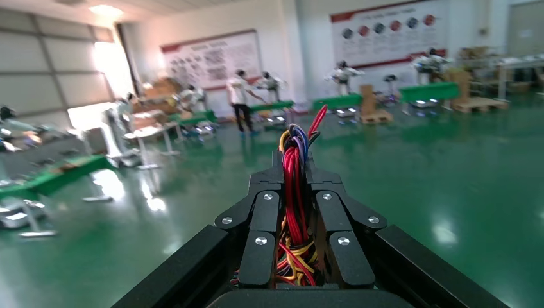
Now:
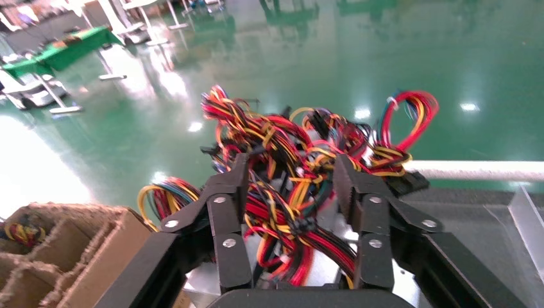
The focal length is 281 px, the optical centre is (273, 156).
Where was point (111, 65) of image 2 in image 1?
[98, 186]
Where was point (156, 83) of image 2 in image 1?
[140, 204]
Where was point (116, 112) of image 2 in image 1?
[95, 238]
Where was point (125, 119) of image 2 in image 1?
[103, 245]
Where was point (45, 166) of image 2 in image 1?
out of view
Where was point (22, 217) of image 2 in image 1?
out of view
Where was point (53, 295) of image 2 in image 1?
out of view
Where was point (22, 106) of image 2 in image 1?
out of view
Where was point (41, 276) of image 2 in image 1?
out of view
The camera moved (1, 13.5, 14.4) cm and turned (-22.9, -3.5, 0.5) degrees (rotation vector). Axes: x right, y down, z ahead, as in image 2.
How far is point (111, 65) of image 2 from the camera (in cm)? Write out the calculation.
In image 1: (98, 186)
Lens distortion: small
Without the rotation = (98, 186) rotated by (22.9, 3.5, -0.5) degrees = (115, 74)
Disparity in y = 74 - 65 = 9 px, too small to triangulate
Depth by eye ~ 480.2 cm
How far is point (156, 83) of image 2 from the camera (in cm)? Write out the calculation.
In image 1: (140, 204)
Lens distortion: small
Without the rotation = (140, 204) rotated by (22.9, 3.5, -0.5) degrees = (159, 91)
Disparity in y = 91 - 83 = 8 px, too small to triangulate
Depth by eye ~ 370.3 cm
